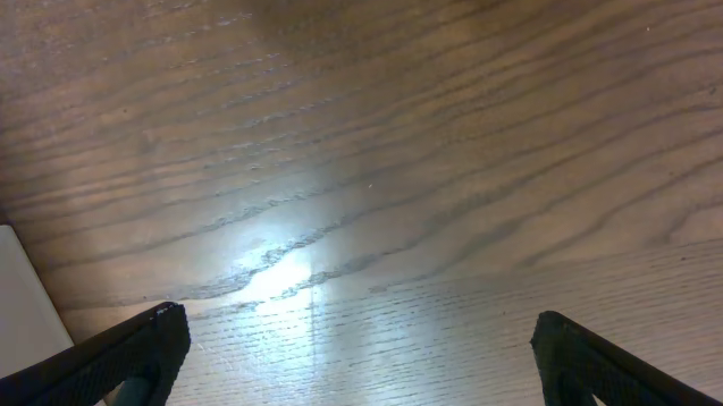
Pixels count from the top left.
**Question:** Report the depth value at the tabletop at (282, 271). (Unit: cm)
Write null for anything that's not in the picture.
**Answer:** It's roughly 19.7 cm from the lens.

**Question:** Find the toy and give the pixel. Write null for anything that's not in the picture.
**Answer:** null

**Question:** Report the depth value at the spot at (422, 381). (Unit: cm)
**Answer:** The camera is 22.5 cm from the spot at (422, 381).

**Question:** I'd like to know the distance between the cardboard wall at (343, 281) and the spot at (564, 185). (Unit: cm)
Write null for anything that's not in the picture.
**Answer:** null

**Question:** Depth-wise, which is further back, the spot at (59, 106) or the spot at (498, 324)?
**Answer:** The spot at (498, 324) is deeper.

